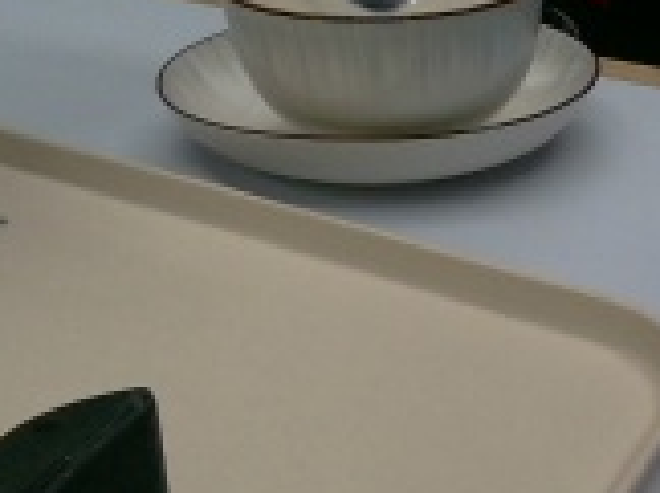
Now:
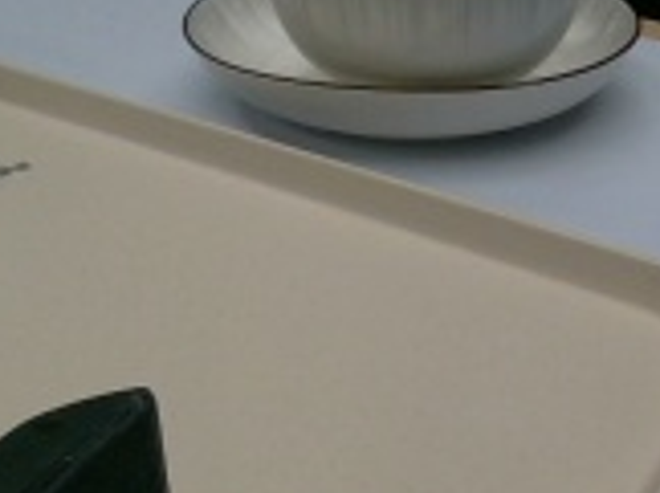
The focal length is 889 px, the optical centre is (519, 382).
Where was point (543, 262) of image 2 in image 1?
[499, 301]
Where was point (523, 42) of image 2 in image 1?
[480, 89]
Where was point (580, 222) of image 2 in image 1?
[539, 260]
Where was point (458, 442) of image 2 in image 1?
[410, 477]
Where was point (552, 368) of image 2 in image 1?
[504, 403]
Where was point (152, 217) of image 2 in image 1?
[124, 268]
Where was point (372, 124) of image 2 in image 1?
[338, 172]
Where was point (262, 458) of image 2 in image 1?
out of view
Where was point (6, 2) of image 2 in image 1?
out of view
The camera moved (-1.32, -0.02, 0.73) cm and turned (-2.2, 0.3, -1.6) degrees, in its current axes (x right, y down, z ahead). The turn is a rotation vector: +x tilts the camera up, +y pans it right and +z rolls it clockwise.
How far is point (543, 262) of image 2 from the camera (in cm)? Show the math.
Same point in image 1: (499, 301)
Lens distortion: small
With the camera's turn undone = (499, 301) rotated by (2.2, -0.3, 1.6) degrees = (497, 266)
Disparity in x = 497 - 543 = -46 px
Pixels from centre = 497 - 519 = -22 px
Depth = (focal length × move right - pixels from centre × move ahead) / disparity = (889 × (-1.32) - (-22) × 0.73) / (-46) = (-1173.48 - (-16.06)) / (-46) = -1157.42 / (-46) = 25.2 cm
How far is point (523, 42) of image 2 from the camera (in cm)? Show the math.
Same point in image 1: (480, 89)
Lens distortion: small
With the camera's turn undone = (480, 89) rotated by (2.2, -0.3, 1.6) degrees = (484, 50)
Disparity in x = 484 - 523 = -39 px
Pixels from centre = 484 - 519 = -35 px
Depth = (focal length × move right - pixels from centre × move ahead) / disparity = (889 × (-1.32) - (-35) × 0.73) / (-39) = (-1173.48 - (-25.55)) / (-39) = -1147.93 / (-39) = 29.4 cm
